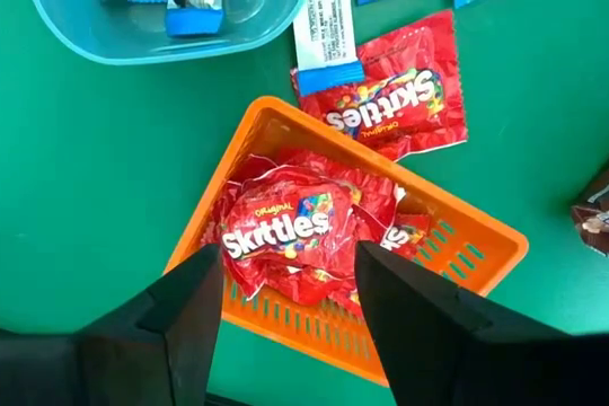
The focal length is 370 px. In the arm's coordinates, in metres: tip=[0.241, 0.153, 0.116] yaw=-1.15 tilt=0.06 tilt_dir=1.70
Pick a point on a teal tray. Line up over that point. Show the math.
Teal tray: at (102, 40)
Spot straight below the gripper: (282, 187)
Error right in the picture ≈ -0.080 m
Error up in the picture ≈ 0.066 m
Picture right, in the arm's axes = (cos(yaw), sin(yaw)) = (cos(-1.15), sin(-1.15)) = (0.408, -0.913)
Picture up, in the arm's axes = (-sin(yaw), cos(yaw)) = (0.913, 0.408)
Move = error right × picture right + error up × picture up = -0.080 × (0.408, -0.913) + 0.066 × (0.913, 0.408) = (0.028, 0.100) m
Goal = tip + move = (0.241, 0.153) + (0.028, 0.100) = (0.269, 0.253) m
Length of the move = √(0.028² + 0.100²) = 0.104 m
Already lined up (within 0.02 m)? 0.104 ≥ 0.02, so no
